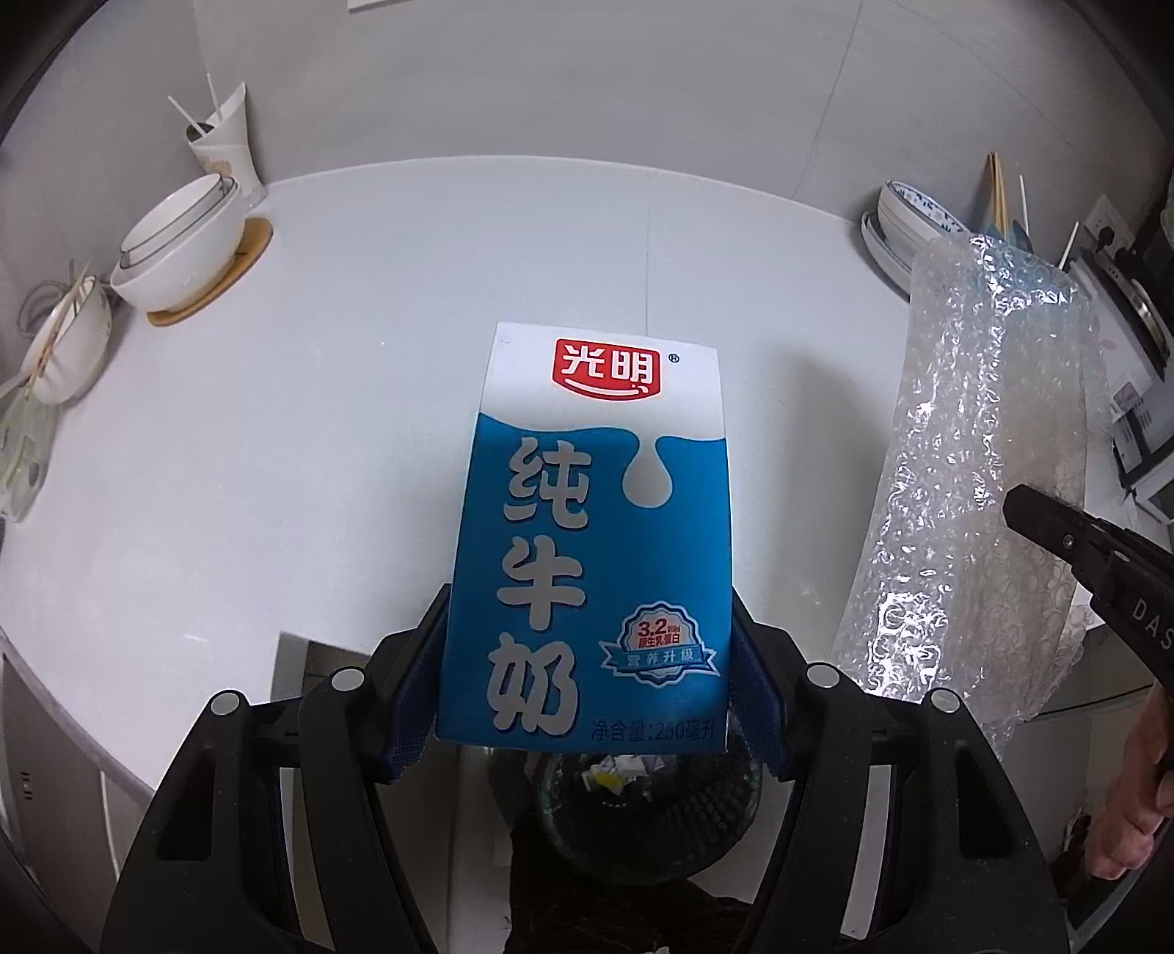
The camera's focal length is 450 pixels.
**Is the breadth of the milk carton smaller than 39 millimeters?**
nope

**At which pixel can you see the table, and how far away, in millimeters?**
x=330, y=410, 187 millimeters

